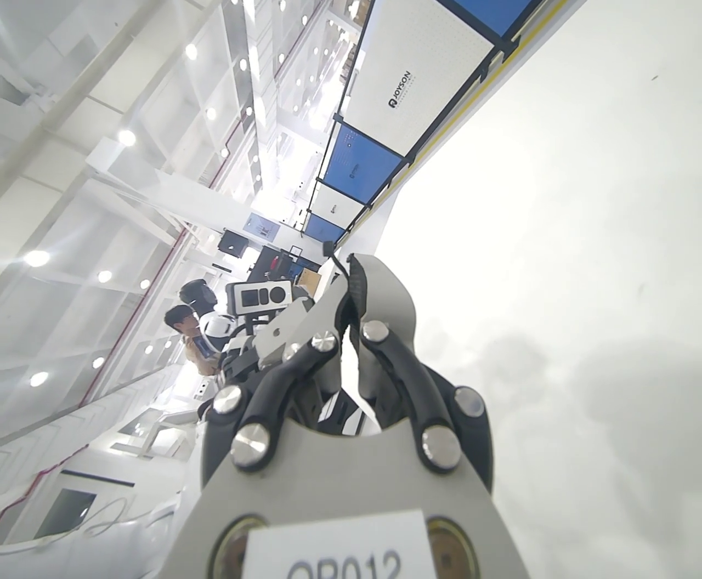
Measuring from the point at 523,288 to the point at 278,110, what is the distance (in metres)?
6.33

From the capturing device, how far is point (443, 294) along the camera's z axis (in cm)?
33.0

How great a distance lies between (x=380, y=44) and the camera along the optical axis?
76.10 inches

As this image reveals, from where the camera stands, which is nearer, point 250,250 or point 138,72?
point 138,72

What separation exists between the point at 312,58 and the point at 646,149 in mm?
6698

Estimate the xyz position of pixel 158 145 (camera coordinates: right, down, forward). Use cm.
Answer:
(-307.1, -188.7, 362.7)

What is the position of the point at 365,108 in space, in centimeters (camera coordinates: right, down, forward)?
(-0.4, -163.9, 242.8)

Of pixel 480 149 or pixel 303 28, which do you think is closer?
pixel 480 149

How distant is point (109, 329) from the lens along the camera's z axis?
4244 millimetres

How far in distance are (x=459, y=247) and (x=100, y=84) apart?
463.3cm

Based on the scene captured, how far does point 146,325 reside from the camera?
15.045 ft

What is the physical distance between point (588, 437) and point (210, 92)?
555.2cm

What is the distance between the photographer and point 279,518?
0.05m

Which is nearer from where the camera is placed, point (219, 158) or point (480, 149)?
point (480, 149)

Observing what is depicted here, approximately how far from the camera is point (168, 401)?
4947mm

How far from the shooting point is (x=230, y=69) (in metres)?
4.06

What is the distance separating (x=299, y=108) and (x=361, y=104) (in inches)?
146.39

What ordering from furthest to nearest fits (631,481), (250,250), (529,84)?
(250,250)
(529,84)
(631,481)

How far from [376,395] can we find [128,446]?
6568mm

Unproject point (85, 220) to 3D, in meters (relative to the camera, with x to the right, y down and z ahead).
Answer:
(-3.713, -0.690, 3.226)

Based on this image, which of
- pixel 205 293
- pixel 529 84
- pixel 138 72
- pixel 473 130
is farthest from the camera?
pixel 138 72

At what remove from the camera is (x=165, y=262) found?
4555mm

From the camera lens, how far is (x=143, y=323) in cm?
451.2
